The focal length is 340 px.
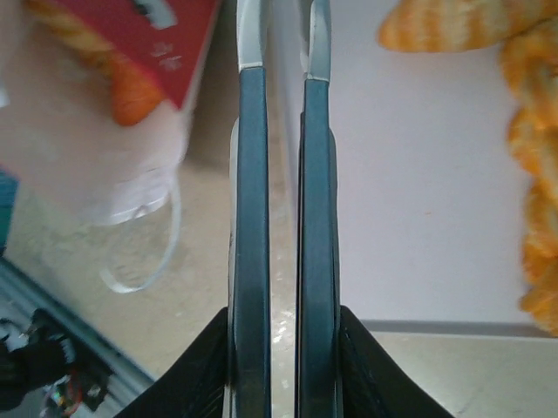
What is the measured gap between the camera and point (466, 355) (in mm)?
270

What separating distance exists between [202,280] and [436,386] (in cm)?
25.9

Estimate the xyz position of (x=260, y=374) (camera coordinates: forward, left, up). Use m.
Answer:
(0.074, 0.004, -0.036)

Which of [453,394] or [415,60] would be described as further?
[415,60]

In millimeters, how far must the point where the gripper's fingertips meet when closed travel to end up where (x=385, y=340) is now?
239

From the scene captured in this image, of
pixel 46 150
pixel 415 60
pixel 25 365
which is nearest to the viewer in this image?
pixel 415 60

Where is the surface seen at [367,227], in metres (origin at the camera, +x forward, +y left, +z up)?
(0.310, -0.080, -0.019)

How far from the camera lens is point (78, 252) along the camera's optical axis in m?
0.522

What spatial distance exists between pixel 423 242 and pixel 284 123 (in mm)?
178

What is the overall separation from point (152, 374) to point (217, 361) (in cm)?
43.5

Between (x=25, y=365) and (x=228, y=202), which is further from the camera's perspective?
(x=25, y=365)

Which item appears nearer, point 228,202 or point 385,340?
point 385,340

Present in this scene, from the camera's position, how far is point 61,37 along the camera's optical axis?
1.207ft

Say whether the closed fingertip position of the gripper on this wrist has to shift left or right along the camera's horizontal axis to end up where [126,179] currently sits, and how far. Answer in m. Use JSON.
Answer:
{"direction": "left", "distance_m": 0.162}

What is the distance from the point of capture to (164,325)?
429 millimetres

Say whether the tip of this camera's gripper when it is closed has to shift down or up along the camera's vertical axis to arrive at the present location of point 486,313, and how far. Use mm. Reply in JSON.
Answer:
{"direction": "down", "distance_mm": 51}

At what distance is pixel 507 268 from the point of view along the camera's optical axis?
25.7 cm

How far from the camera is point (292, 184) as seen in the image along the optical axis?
0.347m

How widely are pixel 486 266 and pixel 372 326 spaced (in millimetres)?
107

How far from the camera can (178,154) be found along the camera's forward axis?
284 mm

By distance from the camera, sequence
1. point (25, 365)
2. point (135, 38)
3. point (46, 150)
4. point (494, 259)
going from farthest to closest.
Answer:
point (25, 365) → point (46, 150) → point (494, 259) → point (135, 38)

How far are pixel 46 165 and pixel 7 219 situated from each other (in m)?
0.476

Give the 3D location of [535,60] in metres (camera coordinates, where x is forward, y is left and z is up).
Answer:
(0.238, -0.180, 0.103)

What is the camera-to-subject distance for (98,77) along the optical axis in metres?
0.414

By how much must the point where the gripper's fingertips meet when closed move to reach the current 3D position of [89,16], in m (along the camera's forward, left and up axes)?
(0.113, 0.119, 0.150)

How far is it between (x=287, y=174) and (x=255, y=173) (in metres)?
0.269

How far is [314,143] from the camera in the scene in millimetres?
91
